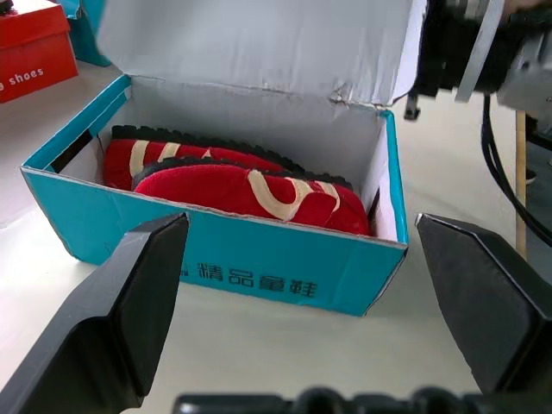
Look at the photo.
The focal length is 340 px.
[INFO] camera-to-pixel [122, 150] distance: 9.9 inches
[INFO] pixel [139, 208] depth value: 7.2 inches
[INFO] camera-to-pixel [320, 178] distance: 10.2 inches
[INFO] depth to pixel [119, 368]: 2.5 inches
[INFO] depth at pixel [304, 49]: 9.9 inches
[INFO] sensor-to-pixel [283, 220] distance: 8.9 inches
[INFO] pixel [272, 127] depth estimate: 11.1 inches
